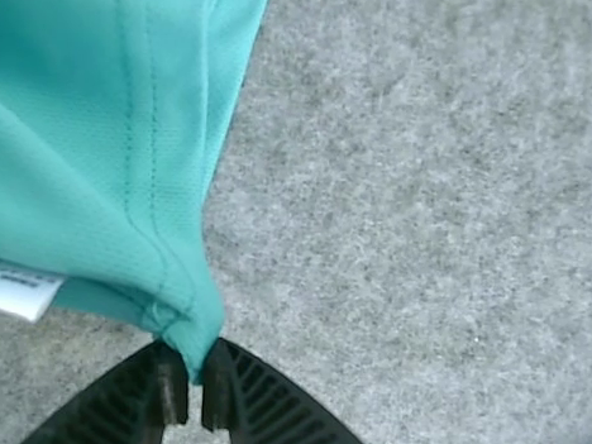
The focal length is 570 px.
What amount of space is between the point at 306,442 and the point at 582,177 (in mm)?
121

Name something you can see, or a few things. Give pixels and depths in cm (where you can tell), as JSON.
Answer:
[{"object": "teal shirt", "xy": [44, 165], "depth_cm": 11.7}, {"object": "small white tag", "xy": [12, 290]}]

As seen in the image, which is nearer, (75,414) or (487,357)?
(75,414)

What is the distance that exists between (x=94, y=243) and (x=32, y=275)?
0.016 m

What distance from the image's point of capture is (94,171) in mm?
124

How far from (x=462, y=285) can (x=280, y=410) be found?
0.084 m

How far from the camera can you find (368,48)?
0.512 ft

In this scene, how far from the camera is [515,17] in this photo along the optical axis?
0.162m

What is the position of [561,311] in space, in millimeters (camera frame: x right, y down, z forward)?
(78, 27, 171)

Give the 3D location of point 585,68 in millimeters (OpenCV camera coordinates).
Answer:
(80, -42, 166)

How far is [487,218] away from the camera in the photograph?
16.6 cm

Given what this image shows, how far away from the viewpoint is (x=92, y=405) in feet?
0.315

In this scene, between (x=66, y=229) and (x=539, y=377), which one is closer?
(x=66, y=229)

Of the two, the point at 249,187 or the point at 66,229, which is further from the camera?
the point at 249,187

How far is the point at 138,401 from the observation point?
0.330 ft

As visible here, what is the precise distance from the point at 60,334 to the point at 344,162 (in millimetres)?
89

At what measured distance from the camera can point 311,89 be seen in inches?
6.07

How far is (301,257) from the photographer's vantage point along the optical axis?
0.158 meters
